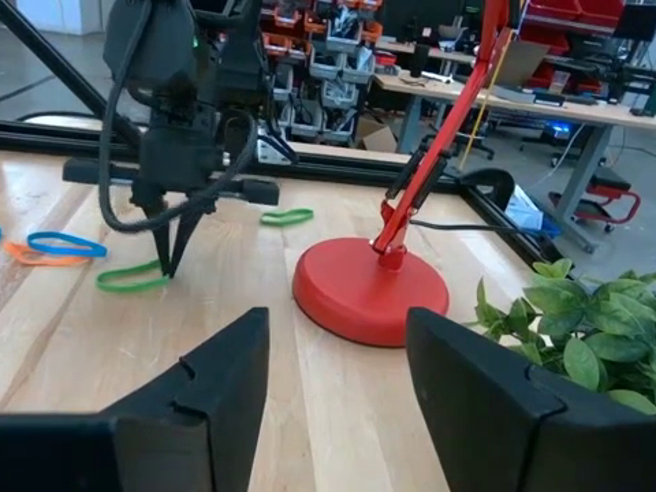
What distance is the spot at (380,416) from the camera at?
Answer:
roughly 0.311 m
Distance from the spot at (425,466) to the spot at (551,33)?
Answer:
roughly 4.438 m
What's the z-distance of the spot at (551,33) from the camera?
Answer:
roughly 3.853 m
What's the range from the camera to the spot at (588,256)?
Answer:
roughly 2.572 m
